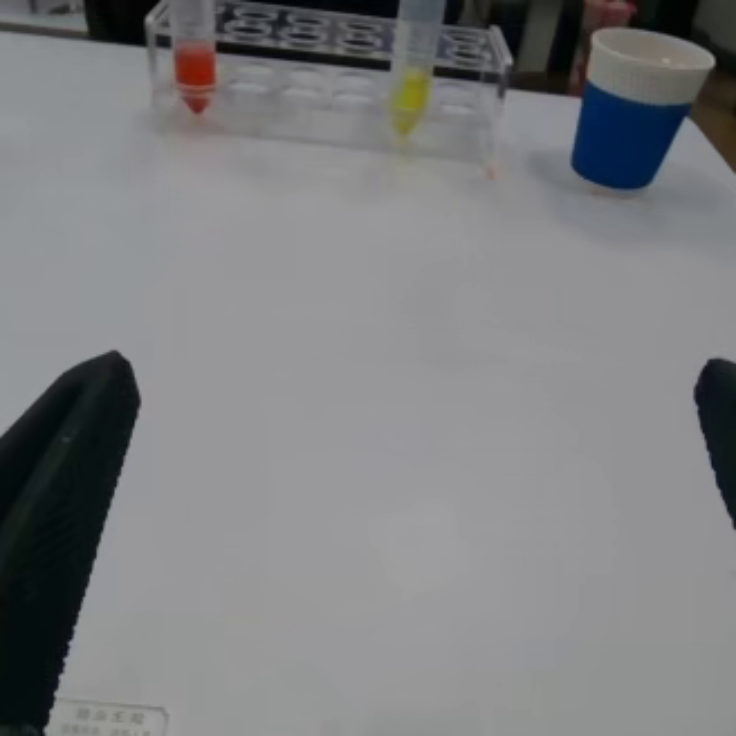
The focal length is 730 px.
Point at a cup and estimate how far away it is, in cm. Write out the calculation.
Position in the image: (649, 68)
Opposite edges: (581, 101), (683, 119)
Size in pixels = sqrt((683 - 581)^2 + (119 - 101)^2) = 104 px
Physical size ≈ 6.5 cm
Distance from the camera = focal length * physical size / size in pixels = 730 * 6.5 / 104 = 45.6 cm
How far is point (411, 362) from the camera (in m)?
0.351
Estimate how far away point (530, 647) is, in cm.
24.5
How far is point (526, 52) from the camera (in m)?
1.686
